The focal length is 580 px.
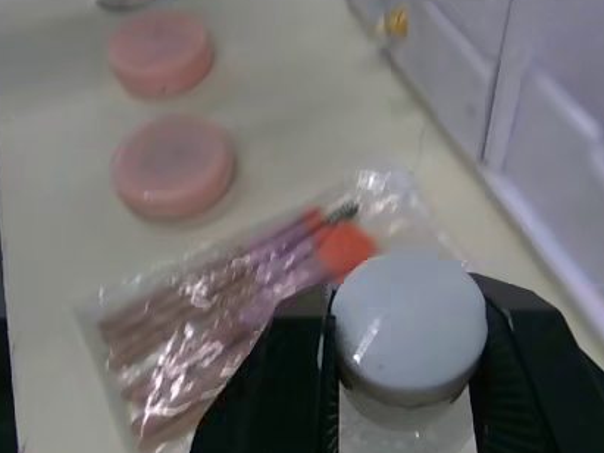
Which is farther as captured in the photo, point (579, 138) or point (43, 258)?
point (43, 258)

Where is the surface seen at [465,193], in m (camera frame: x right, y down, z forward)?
(0.072, -0.015, 0.250)

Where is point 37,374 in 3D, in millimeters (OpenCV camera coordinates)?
(-98, 55, 218)

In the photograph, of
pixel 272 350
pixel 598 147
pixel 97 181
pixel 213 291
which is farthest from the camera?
pixel 97 181

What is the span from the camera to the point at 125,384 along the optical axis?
8.37 inches

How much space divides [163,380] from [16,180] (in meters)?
0.133

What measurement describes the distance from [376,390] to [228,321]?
0.151 metres

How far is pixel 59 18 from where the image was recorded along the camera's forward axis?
1.186 feet

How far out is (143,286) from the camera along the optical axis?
0.781 feet

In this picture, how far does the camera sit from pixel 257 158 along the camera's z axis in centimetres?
27.6

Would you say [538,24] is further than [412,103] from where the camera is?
No

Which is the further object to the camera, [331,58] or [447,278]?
[331,58]

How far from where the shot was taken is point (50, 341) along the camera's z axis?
0.226 meters

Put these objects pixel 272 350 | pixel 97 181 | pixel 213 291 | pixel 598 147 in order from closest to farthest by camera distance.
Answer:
pixel 272 350
pixel 598 147
pixel 213 291
pixel 97 181

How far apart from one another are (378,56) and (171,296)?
17.0cm

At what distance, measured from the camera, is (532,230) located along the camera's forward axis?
8.86 inches

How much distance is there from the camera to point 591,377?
6.4cm

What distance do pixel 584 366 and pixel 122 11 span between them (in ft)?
1.174

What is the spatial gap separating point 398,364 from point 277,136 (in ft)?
0.717

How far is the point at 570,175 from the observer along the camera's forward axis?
19.3 centimetres

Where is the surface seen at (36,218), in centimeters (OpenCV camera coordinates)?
(-11.7, -0.3, 26.5)

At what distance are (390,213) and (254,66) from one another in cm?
12.4

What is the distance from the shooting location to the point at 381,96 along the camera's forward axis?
0.961ft
